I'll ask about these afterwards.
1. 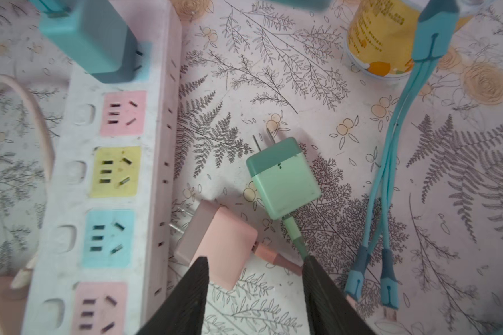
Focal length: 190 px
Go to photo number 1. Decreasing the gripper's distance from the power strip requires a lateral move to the left.
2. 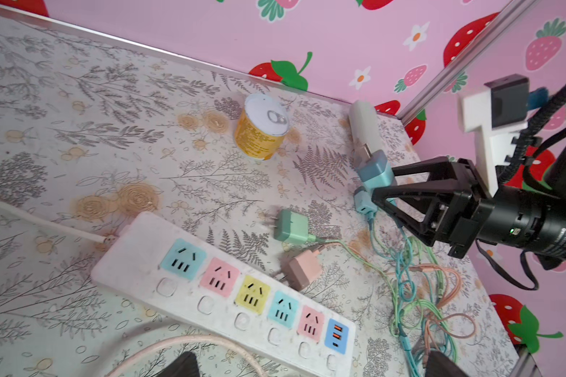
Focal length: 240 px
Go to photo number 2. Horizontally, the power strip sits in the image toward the left.
